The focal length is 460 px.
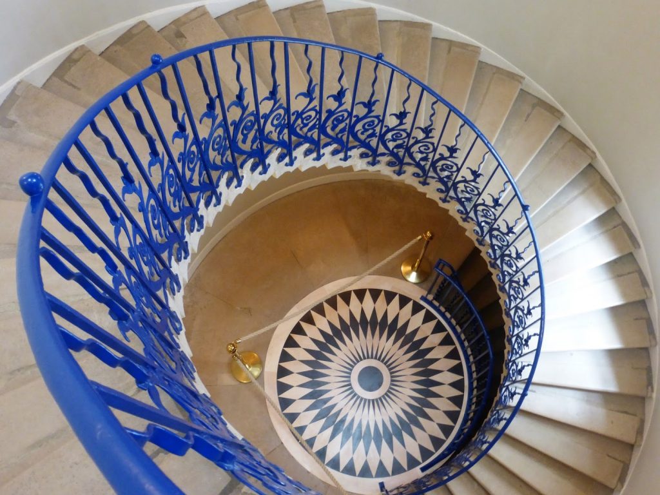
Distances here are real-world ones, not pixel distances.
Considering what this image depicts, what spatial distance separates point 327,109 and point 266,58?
802mm

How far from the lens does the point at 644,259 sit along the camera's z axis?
196 inches

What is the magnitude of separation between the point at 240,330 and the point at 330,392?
1.45 meters

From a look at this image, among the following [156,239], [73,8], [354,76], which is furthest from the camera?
[354,76]

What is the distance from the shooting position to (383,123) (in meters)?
4.23

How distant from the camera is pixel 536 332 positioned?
4.96 meters

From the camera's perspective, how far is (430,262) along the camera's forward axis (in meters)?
6.69

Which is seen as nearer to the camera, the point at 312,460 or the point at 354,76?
the point at 354,76

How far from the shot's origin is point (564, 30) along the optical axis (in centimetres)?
489

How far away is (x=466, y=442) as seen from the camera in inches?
228

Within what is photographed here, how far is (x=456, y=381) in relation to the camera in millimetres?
6324

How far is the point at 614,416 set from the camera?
488 centimetres

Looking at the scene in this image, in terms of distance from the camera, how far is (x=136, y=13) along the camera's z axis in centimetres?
439

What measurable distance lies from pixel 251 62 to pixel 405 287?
4.32m

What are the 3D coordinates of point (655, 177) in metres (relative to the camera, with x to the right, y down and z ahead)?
(3.27, -0.70, 4.64)

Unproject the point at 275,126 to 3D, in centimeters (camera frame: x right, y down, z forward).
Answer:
(-45, -101, 382)

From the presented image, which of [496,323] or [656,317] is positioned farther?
[496,323]

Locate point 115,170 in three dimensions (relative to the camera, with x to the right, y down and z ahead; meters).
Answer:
(-1.59, -0.57, 3.43)

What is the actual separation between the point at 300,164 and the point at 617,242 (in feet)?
11.7

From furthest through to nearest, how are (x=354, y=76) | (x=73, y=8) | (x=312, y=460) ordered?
(x=312, y=460), (x=354, y=76), (x=73, y=8)

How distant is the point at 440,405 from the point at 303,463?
6.44ft

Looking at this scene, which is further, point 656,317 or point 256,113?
point 656,317

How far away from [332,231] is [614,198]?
3.51 m
